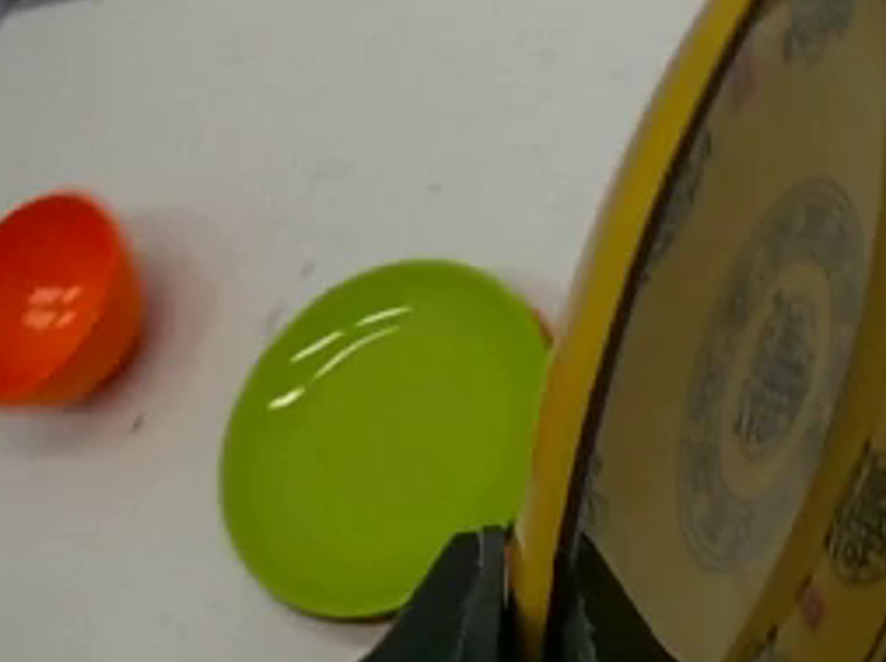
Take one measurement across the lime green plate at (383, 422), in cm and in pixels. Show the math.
Physical span ≈ 15.2 cm
Edge pixels: (236, 546), (533, 317)
Span in pixels = sqrt((533 - 236)^2 + (546 - 317)^2) = 375 px
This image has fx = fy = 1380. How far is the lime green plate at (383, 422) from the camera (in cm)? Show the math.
Distance = focal length * physical span / span in pixels = 1380 * 15.2 / 375 = 55.9 cm
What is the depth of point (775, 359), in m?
0.189
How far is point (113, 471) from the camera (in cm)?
64.0
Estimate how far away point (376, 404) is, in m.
0.567
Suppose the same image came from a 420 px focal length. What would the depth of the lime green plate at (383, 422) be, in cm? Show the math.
Distance = focal length * physical span / span in pixels = 420 * 15.2 / 375 = 17.0 cm
